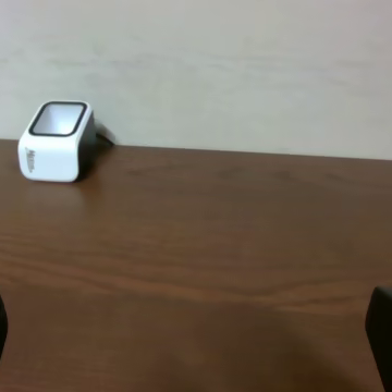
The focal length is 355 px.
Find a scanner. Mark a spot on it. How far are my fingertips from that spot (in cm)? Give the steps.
Where the fingertips would meet: pixel (181, 324), depth ≈ 9.5 cm
Scanner: pixel (60, 143), depth ≈ 47.3 cm
Ahead = object depth - fingertip depth = 47.3 - 9.5 = 37.8 cm
Right of the fingertips ≈ -16.3 cm
Down from the fingertips ≈ -10.4 cm
Distance = √(ahead² + right² + down²) = √(37.8² + (-16.3)² + (-10.4)²) = 42.5 cm
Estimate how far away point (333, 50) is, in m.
0.500
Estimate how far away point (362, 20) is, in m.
0.477
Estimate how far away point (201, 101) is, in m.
0.561
